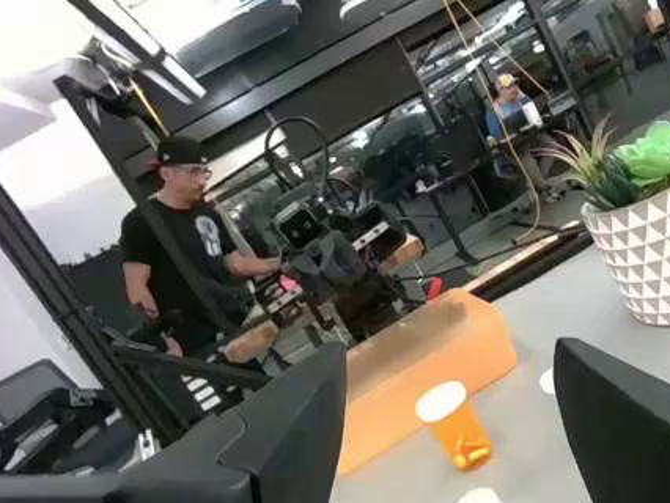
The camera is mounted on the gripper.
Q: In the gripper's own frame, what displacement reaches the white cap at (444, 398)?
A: right: 1.5cm, down: 18.9cm, forward: 27.2cm
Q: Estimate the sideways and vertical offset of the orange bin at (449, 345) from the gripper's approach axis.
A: right: 2.6cm, down: 19.5cm
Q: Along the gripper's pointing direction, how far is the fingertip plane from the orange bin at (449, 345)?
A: 37.8cm
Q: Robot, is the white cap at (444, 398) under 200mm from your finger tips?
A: no
